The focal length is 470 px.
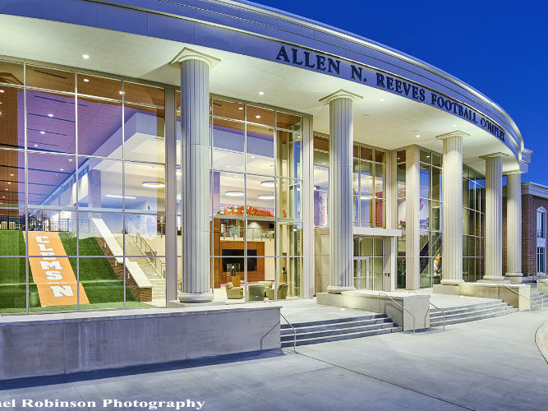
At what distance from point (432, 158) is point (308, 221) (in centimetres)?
1221

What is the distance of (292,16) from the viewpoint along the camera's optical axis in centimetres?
1709

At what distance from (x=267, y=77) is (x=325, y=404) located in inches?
507

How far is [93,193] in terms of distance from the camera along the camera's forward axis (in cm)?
1706

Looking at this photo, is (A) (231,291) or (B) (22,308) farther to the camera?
(A) (231,291)

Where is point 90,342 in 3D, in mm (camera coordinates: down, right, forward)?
(2970, -3974, 10154)

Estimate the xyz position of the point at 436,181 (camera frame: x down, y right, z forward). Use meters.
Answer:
(-1.58, 10.64, 30.60)

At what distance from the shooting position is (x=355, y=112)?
861 inches

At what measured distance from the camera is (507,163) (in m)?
33.7

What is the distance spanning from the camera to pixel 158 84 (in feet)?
60.3

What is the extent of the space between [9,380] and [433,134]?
23.1 meters

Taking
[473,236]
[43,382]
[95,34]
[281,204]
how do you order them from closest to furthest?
[43,382] → [95,34] → [281,204] → [473,236]

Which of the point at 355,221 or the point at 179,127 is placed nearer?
the point at 179,127

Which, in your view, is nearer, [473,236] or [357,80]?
[357,80]

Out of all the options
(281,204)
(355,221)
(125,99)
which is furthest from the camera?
(355,221)

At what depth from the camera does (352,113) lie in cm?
2160

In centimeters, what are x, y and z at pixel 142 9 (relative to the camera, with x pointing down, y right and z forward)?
(-604, -405, 1441)

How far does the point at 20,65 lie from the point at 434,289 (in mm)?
22813

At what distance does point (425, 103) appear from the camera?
20942mm

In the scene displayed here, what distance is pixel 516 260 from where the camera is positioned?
3223 cm

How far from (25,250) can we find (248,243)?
8.55m

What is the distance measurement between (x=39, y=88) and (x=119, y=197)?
471 centimetres

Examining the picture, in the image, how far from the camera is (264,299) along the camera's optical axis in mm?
20531
